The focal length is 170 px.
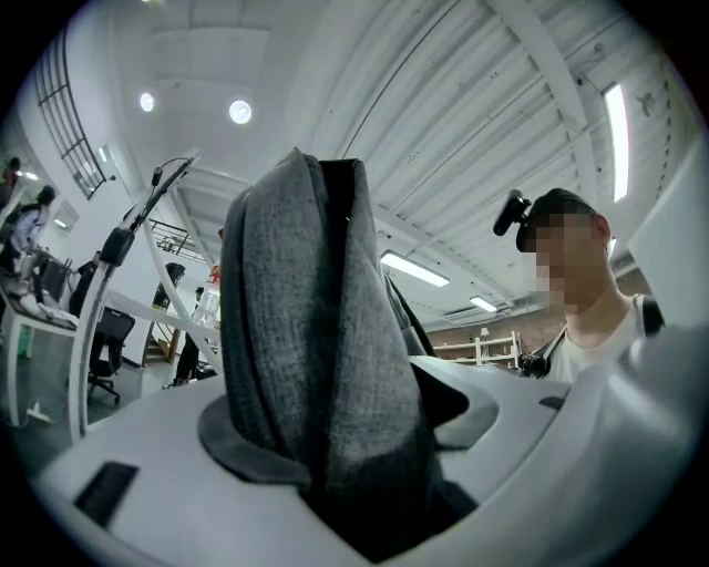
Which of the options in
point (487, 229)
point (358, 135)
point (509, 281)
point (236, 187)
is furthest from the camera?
point (509, 281)

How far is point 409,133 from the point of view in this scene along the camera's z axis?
912 millimetres

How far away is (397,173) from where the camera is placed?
121.9 cm

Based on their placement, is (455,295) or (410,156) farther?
(455,295)

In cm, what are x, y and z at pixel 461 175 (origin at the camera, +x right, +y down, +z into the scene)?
(88.9, -88.9, 111.4)

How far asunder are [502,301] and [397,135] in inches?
141.69

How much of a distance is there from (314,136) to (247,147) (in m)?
0.569

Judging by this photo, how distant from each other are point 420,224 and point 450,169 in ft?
2.111

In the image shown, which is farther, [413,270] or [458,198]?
[413,270]

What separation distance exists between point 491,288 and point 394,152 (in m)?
2.659

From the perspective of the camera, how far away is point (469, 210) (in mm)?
1401

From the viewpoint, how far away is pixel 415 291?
9.425 feet

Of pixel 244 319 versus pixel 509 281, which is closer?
pixel 244 319

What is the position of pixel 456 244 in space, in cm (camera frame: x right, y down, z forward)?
(124.9, -46.3, 183.1)

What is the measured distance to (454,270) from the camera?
213.9 centimetres

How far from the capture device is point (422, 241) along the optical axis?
1.723m

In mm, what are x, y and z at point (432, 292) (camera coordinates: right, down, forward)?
(1395, 196, 2827)

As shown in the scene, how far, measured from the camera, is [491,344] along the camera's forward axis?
10.202ft

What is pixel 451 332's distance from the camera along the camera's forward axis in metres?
3.914

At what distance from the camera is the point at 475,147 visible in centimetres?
88.1

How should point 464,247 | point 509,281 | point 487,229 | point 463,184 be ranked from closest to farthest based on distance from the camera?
point 463,184
point 487,229
point 464,247
point 509,281

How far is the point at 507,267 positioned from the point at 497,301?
117.2cm

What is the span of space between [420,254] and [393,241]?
1.227 ft
